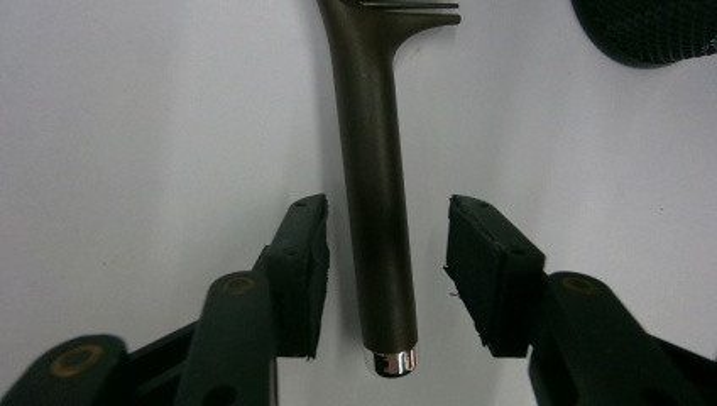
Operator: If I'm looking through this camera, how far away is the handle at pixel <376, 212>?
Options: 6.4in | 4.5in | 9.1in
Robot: 4.5in
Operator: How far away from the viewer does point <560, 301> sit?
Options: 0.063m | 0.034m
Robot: 0.063m
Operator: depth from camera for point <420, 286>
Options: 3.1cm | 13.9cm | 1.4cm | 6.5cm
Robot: 13.9cm
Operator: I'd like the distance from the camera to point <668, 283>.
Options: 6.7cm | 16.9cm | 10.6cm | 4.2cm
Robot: 16.9cm
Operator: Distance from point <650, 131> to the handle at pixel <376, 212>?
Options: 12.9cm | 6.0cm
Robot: 12.9cm
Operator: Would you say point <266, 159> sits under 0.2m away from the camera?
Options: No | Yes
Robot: Yes
